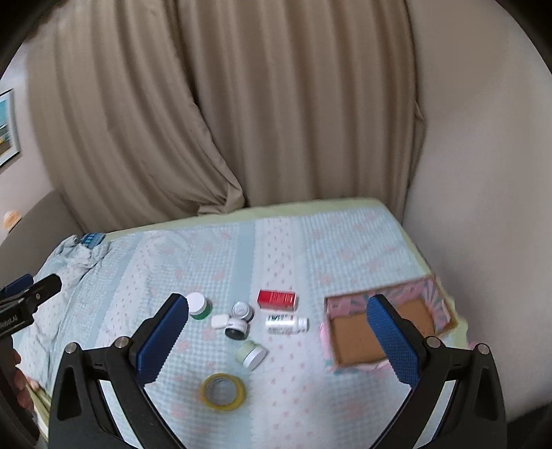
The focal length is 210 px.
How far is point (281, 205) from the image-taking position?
98.8 centimetres

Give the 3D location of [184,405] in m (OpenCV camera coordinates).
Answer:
(-0.245, 0.465, 0.398)

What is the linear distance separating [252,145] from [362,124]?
49.2 centimetres

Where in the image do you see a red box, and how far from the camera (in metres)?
(277, 299), 0.609 metres

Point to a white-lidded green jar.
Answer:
(198, 305)

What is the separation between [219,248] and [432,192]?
3.093 ft

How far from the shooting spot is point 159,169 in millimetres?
830

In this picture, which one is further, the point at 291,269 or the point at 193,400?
the point at 291,269

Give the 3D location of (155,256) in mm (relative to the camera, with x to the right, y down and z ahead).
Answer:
(-518, 98, 827)

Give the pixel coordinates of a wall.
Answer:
(483,173)

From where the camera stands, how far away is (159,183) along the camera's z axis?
91.2 centimetres

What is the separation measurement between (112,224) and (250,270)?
3.027 feet

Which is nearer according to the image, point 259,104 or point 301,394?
point 301,394

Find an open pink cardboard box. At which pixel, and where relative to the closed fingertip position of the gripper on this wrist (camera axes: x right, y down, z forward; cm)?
(348, 342), offset (19.7, 25.0, 36.1)

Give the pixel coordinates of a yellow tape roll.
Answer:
(223, 391)

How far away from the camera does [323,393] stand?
16.21 inches

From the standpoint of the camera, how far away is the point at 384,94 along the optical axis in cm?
65.8

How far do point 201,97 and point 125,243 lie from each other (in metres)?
0.795

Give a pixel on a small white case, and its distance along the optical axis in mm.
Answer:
(220,321), 590 mm

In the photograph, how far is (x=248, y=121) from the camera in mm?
753

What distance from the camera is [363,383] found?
1.342ft

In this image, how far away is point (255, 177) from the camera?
92.5 cm

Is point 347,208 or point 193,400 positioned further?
point 347,208
